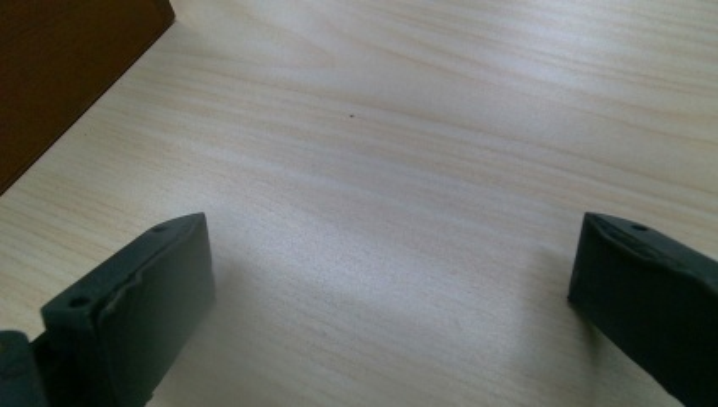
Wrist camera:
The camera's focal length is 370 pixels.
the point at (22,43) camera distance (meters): 0.103
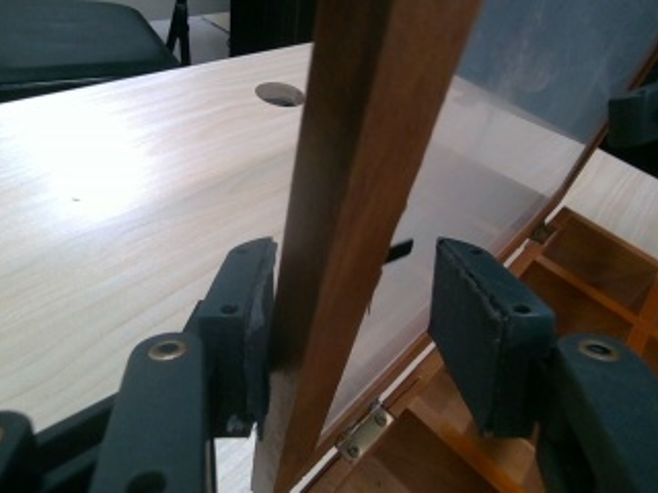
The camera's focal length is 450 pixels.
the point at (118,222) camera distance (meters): 0.272
